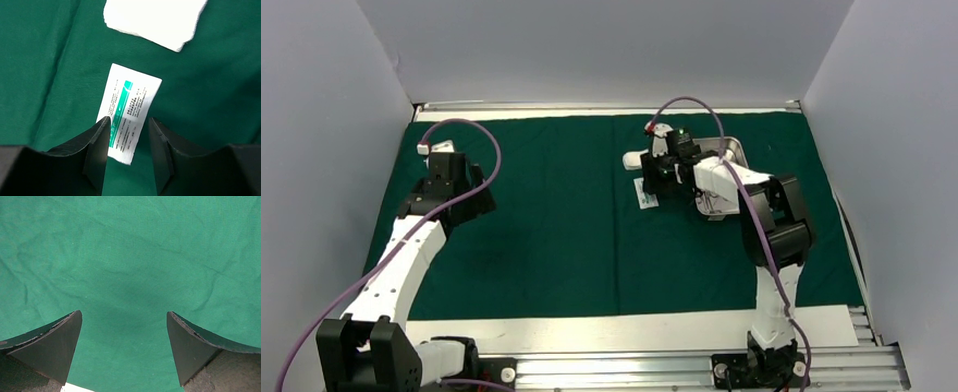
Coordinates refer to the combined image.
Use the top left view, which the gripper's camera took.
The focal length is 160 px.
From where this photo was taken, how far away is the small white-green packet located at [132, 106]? about 6.1 inches
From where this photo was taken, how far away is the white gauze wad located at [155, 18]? about 5.1 inches
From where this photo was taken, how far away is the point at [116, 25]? about 5.5 inches
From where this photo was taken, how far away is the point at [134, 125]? about 6.2 inches
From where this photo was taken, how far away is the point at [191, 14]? about 4.8 inches
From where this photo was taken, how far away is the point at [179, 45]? about 5.1 inches
